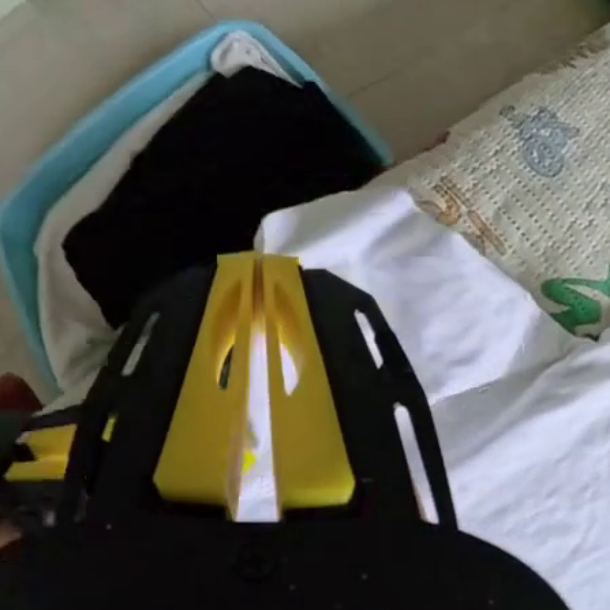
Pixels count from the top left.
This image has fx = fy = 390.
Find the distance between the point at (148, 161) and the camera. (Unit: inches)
about 16.1 inches

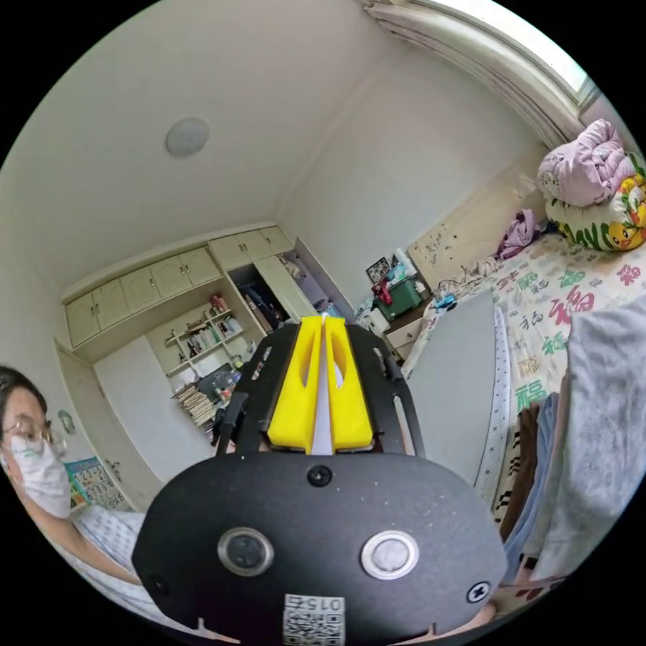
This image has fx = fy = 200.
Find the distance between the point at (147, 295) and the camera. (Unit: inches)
about 68.1 inches

